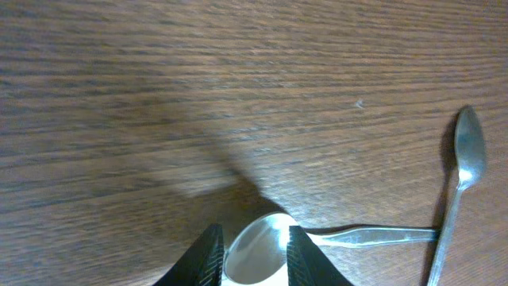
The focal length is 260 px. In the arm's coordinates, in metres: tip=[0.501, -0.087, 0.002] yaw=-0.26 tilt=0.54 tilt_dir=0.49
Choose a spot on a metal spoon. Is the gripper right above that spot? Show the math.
Metal spoon: pixel (470, 143)
Where the gripper would land: (244, 229)
Offset right in the image ≈ 0.144 m
Offset up in the image ≈ 0.030 m
Image right, in the arm's axes = (cos(yaw), sin(yaw)) = (cos(-0.26), sin(-0.26)) = (0.966, -0.257)
Image up, in the arm's axes = (-sin(yaw), cos(yaw)) = (0.257, 0.966)
Move = offset right × image right + offset up × image up = 0.144 × (0.966, -0.257) + 0.030 × (0.257, 0.966) = (0.147, -0.008) m
Goal = tip + move = (0.501, -0.087) + (0.147, -0.008) = (0.648, -0.095) m
Distance to move = √(0.147² + (-0.008)²) = 0.147 m
Lined up (within 0.02 m)? 0.147 ≥ 0.02, so no
